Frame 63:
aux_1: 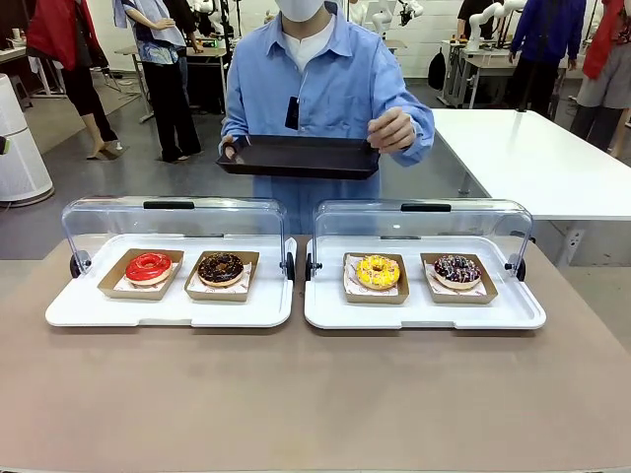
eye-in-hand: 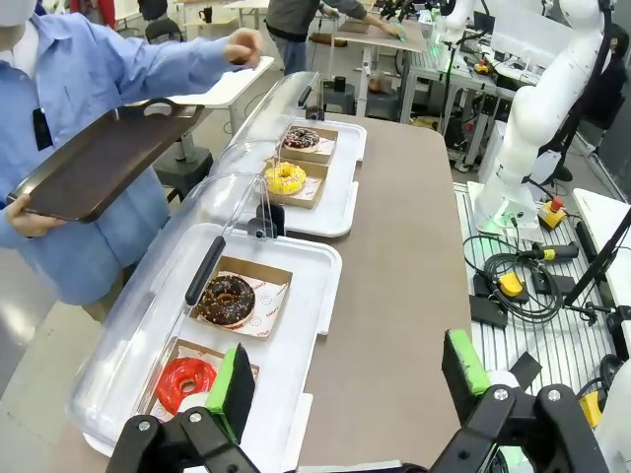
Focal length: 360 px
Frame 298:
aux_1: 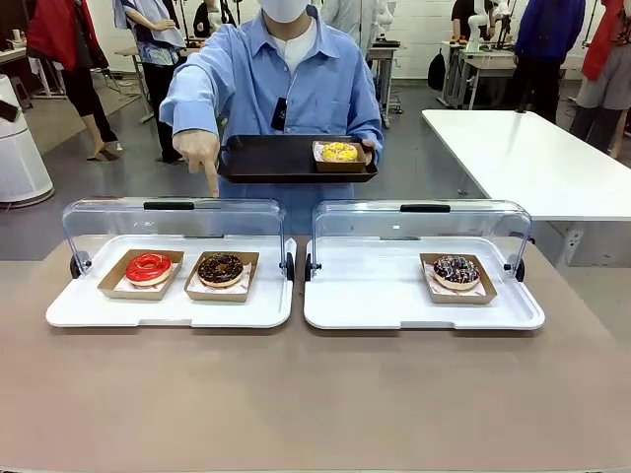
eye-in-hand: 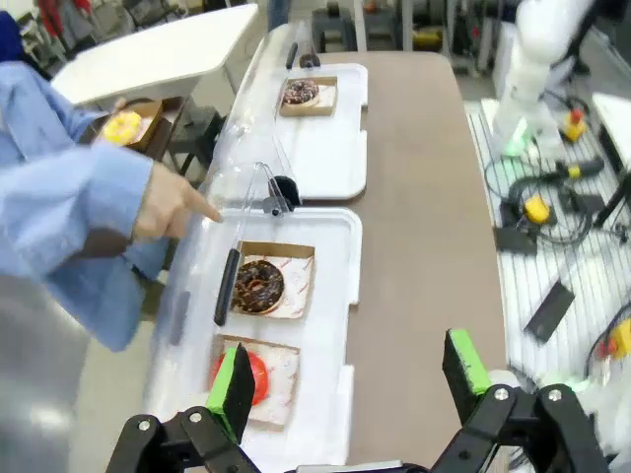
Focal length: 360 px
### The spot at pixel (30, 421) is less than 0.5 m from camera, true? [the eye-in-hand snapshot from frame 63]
no

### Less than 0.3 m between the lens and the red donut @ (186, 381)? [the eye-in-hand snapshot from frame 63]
no

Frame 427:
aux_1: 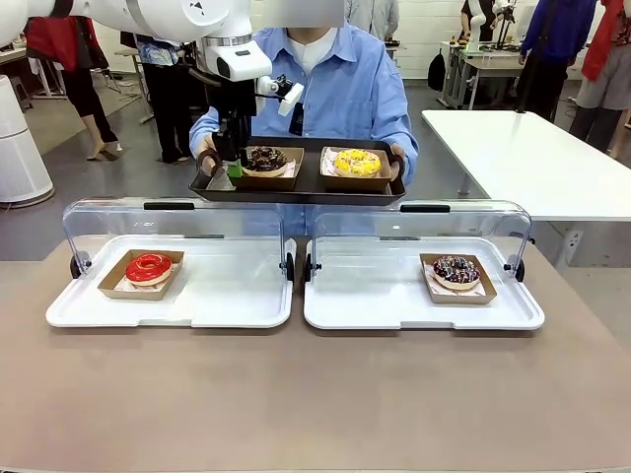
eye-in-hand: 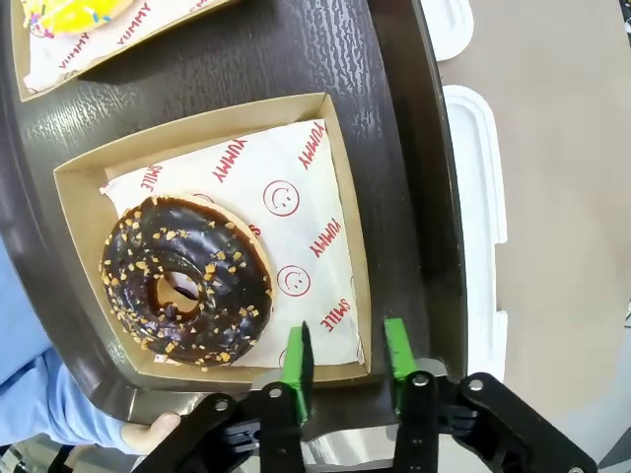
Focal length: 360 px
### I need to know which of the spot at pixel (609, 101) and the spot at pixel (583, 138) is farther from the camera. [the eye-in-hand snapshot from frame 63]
spot at pixel (583, 138)

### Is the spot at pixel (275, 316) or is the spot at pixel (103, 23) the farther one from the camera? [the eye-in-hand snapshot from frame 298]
spot at pixel (103, 23)

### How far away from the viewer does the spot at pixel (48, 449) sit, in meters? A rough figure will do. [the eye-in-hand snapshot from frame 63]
1.0

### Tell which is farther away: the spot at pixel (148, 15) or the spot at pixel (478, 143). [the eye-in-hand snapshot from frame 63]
spot at pixel (148, 15)

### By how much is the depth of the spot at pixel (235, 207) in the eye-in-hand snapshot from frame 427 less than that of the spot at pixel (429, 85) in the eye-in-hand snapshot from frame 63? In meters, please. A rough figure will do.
3.0

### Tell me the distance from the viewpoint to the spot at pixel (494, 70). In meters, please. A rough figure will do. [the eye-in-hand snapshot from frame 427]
0.3

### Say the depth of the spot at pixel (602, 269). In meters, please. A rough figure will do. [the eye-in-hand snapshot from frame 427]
0.4

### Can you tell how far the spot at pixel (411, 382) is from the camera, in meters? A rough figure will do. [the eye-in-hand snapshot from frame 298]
0.5

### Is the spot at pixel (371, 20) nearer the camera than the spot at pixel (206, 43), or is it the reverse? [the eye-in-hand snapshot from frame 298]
spot at pixel (206, 43)

